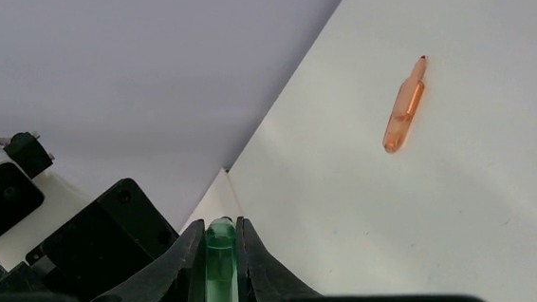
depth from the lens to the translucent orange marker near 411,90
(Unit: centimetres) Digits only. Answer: 41.4
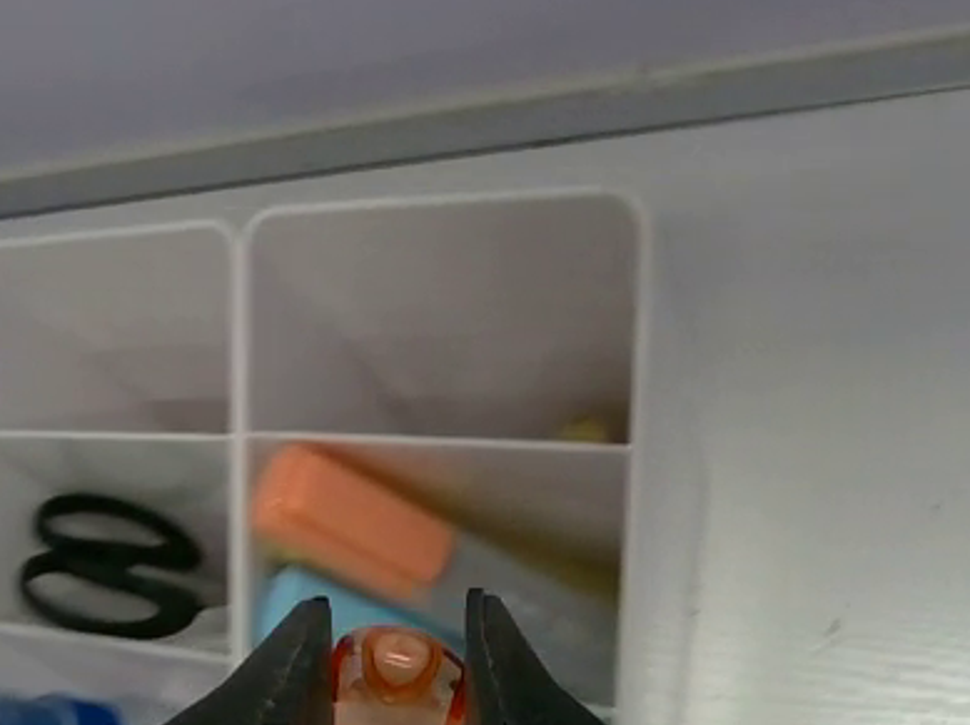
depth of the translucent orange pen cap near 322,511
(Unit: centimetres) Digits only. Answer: 21.9
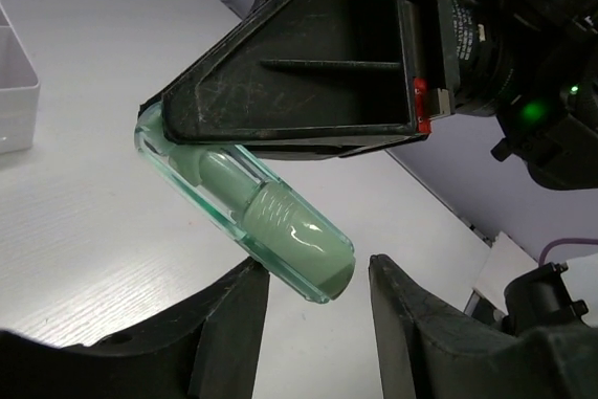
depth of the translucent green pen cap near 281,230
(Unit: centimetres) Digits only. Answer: 12.2
